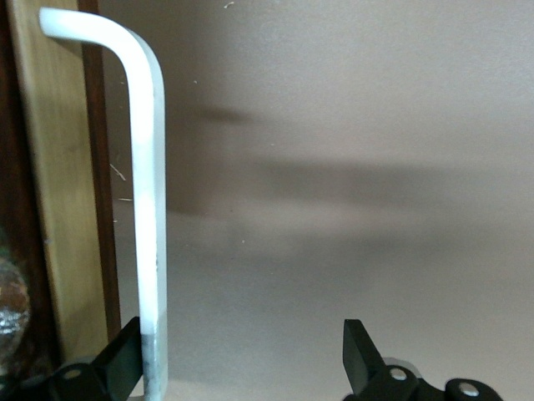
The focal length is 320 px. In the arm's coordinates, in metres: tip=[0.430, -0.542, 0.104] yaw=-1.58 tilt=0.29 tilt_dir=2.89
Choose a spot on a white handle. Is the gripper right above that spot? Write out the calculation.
White handle: at (62, 24)
Going straight down, the gripper lands at: (266, 230)
Gap right in the image ≈ -0.049 m
Gap up in the image ≈ 0.135 m
Image right, in the arm's axes = (cos(yaw), sin(yaw)) = (cos(-1.58), sin(-1.58)) = (-0.009, -1.000)
Image up, in the arm's axes = (-sin(yaw), cos(yaw)) = (1.000, -0.009)
Move = gap right × image right + gap up × image up = -0.049 × (-0.009, -1.000) + 0.135 × (1.000, -0.009) = (0.135, 0.048) m
Goal = tip + move = (0.430, -0.542) + (0.135, 0.048) = (0.565, -0.494) m
Distance to move = √(0.135² + 0.048²) = 0.143 m
Lined up (within 0.02 m)? 0.143 ≥ 0.02, so no
